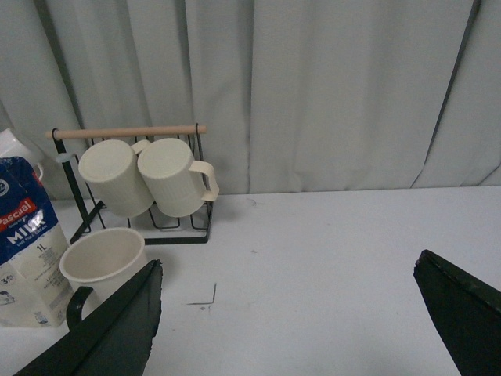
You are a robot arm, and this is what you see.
side shift to align with the cup seen at (108, 164) (inches; count right as positive) = -8
remaining TCP advance to the cup seen at (108, 164) (inches) = 12
